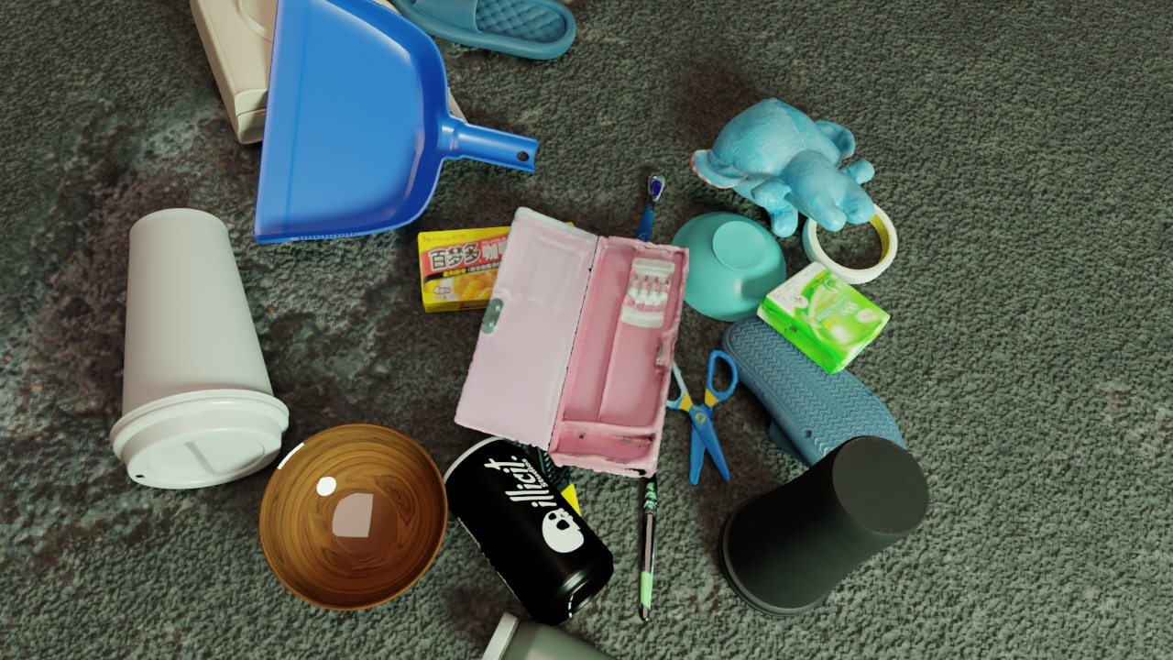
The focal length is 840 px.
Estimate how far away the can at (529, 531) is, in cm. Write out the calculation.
Edge pixels: (464, 453), (585, 605)
Physical size across the view ≈ 16.0 cm
Size in pixels = sqrt((585 - 464)^2 + (605 - 453)^2) = 194 px
Depth = focal length * physical size / size in pixels = 840 * 16.0 / 194 = 69.3 cm
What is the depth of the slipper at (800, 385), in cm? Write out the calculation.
Edge pixels: (747, 318), (905, 448)
Physical size across the view ≈ 18.9 cm
Size in pixels = sqrt((905 - 747)^2 + (448 - 318)^2) = 205 px
Depth = focal length * physical size / size in pixels = 840 * 18.9 / 205 = 77.4 cm
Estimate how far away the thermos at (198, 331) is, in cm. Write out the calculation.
Edge pixels: (204, 211), (177, 488)
Physical size across the view ≈ 23.6 cm
Size in pixels = sqrt((204 - 177)^2 + (488 - 211)^2) = 278 px
Depth = focal length * physical size / size in pixels = 840 * 23.6 / 278 = 71.3 cm
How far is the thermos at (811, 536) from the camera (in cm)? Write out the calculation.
Edge pixels: (730, 585), (916, 460)
Physical size across the view ≈ 17.6 cm
Size in pixels = sqrt((916 - 730)^2 + (585 - 460)^2) = 224 px
Depth = focal length * physical size / size in pixels = 840 * 17.6 / 224 = 66.0 cm
